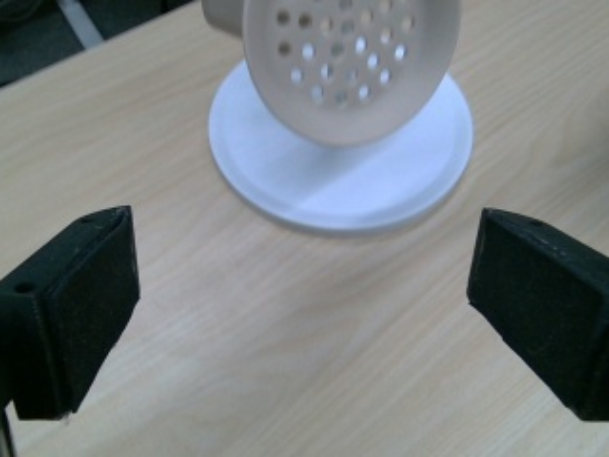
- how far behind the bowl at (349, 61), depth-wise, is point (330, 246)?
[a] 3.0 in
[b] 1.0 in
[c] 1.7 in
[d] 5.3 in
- [a] 3.0 in
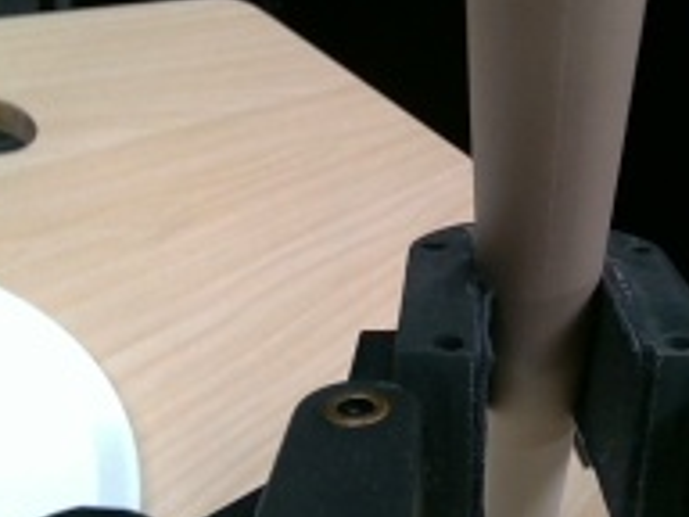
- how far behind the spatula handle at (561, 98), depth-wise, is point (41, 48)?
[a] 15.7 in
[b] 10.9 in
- [a] 15.7 in
